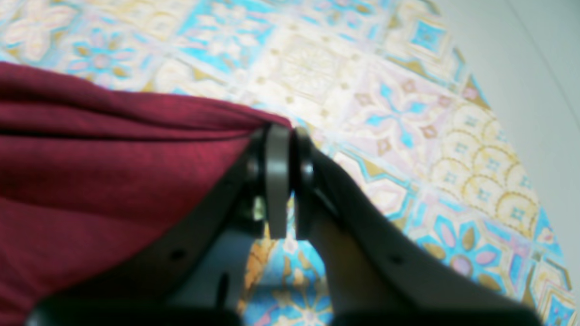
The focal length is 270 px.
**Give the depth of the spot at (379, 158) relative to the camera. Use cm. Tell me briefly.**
The spot at (379, 158) sits about 22.6 cm away.

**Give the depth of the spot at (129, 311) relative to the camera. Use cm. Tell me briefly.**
The spot at (129, 311) sits about 3.8 cm away.

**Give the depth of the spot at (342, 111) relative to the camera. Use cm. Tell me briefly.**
The spot at (342, 111) sits about 23.6 cm away.

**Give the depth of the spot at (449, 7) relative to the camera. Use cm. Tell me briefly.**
The spot at (449, 7) sits about 26.6 cm away.

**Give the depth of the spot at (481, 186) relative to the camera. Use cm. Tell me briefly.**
The spot at (481, 186) sits about 22.1 cm away.

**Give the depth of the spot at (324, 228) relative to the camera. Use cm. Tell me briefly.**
The spot at (324, 228) sits about 8.4 cm away.

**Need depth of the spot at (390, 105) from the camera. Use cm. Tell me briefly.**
23.9 cm.

